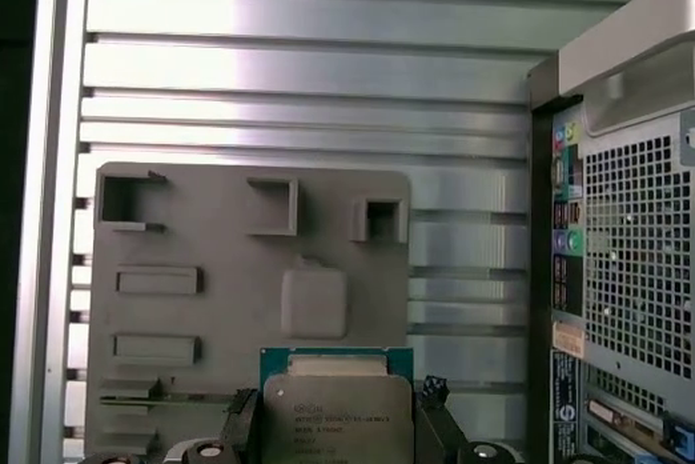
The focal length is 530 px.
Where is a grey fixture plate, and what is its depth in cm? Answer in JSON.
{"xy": [213, 278], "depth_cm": 36.3}
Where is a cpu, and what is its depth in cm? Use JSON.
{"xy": [336, 438], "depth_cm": 14.9}
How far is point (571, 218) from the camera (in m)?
0.333
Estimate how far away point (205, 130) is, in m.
0.377
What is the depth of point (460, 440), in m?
0.124
